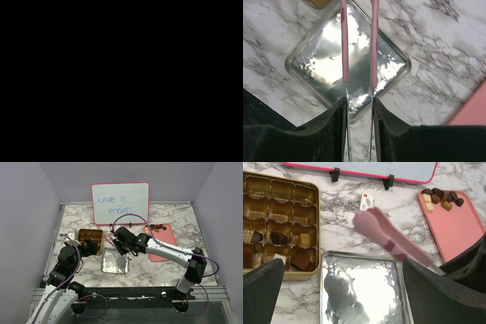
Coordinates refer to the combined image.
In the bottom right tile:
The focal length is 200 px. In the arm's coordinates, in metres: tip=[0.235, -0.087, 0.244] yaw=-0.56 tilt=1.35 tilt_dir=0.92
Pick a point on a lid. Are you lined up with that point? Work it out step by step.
Lid: at (362, 301)
Going straight down, the gripper lands at: (298, 305)
Gap right in the image: about 0.121 m
Gap up in the image: about 0.014 m
Image right, in the arm's axes = (cos(yaw), sin(yaw)) = (cos(-0.56), sin(-0.56)) = (0.847, -0.531)
Image up, in the arm's axes = (-sin(yaw), cos(yaw)) = (0.531, 0.847)
Move = gap right * image right + gap up * image up = 0.121 * (0.847, -0.531) + 0.014 * (0.531, 0.847) = (0.110, -0.052) m
Target = tip + move = (0.235, -0.087) + (0.110, -0.052) = (0.345, -0.139) m
Distance to move = sqrt(0.110^2 + (-0.052)^2) = 0.122 m
Lined up (within 0.02 m)? 0.122 >= 0.02, so no
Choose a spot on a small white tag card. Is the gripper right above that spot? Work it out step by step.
Small white tag card: at (366, 201)
Going straight down, the gripper lands at: (298, 305)
Gap right in the image: about 0.131 m
Gap up in the image: about 0.244 m
Image right, in the arm's axes = (cos(yaw), sin(yaw)) = (cos(-0.56), sin(-0.56)) = (0.847, -0.531)
Image up, in the arm's axes = (-sin(yaw), cos(yaw)) = (0.531, 0.847)
Move = gap right * image right + gap up * image up = 0.131 * (0.847, -0.531) + 0.244 * (0.531, 0.847) = (0.241, 0.137) m
Target = tip + move = (0.235, -0.087) + (0.241, 0.137) = (0.476, 0.050) m
Distance to move = sqrt(0.241^2 + 0.137^2) = 0.277 m
Lined up (within 0.02 m)? 0.277 >= 0.02, so no
